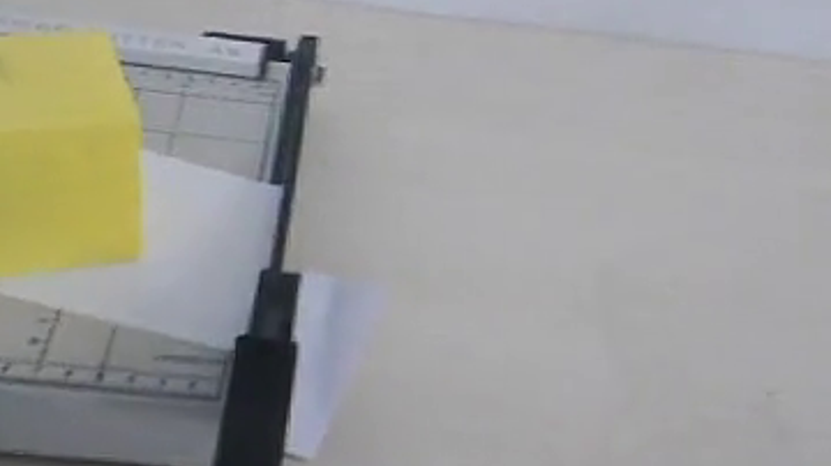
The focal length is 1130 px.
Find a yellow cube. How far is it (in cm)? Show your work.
Pixel: (40, 114)
Edges: (29, 36), (60, 269)
Apparent span = √((60 − 29)² + (269 − 36)²) = 235 px
Physical span ≈ 8.1 cm
Depth = focal length × physical span / apparent span = 1130 × 8.1 / 235 = 38.9 cm
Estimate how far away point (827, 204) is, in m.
0.550
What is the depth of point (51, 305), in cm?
39.3
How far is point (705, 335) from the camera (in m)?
0.472
